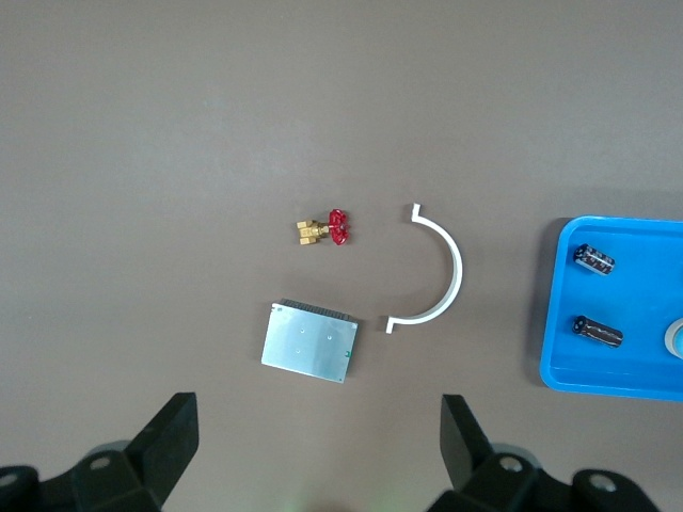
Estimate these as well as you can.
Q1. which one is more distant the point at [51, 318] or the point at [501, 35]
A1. the point at [51, 318]

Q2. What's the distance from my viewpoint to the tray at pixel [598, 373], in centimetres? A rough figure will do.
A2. 63 cm

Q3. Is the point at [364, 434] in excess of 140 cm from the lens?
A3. nope

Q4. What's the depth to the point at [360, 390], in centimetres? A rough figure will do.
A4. 67 cm

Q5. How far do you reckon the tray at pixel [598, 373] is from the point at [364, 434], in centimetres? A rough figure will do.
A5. 38 cm

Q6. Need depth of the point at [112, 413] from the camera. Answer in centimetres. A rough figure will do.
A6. 70 cm

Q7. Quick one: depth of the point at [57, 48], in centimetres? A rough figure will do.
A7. 61 cm

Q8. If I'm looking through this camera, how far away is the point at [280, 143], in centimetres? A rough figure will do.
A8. 61 cm

